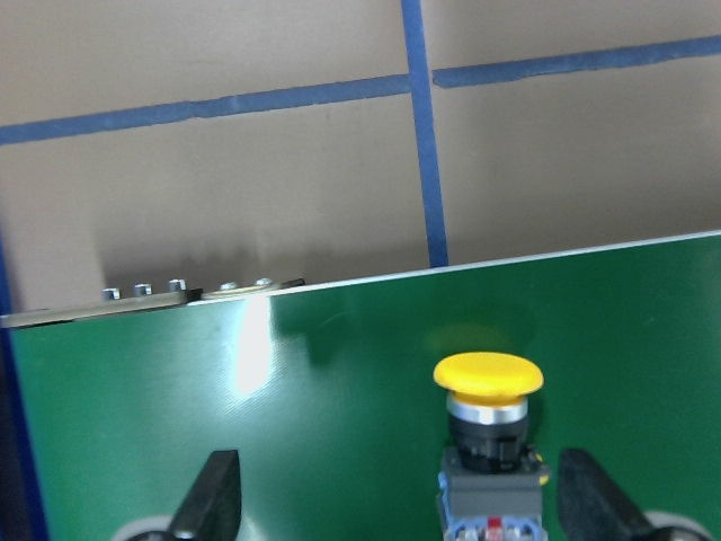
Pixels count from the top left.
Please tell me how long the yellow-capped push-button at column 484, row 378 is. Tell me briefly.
The real-world length of the yellow-capped push-button at column 484, row 378 comes to approximately 41 millimetres.

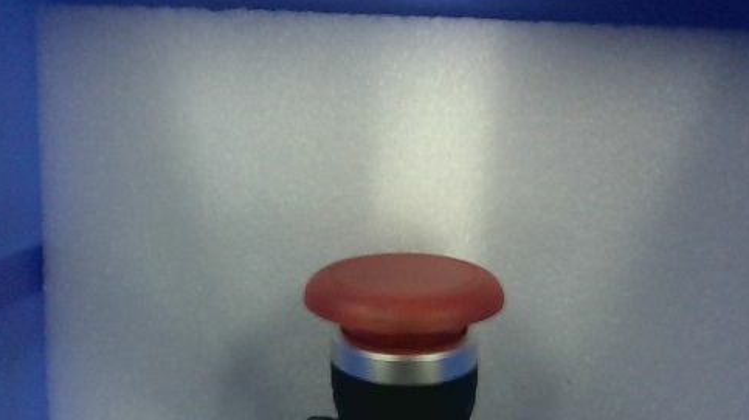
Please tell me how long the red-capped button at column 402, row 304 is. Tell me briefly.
The real-world length of the red-capped button at column 402, row 304 comes to approximately 40 millimetres.

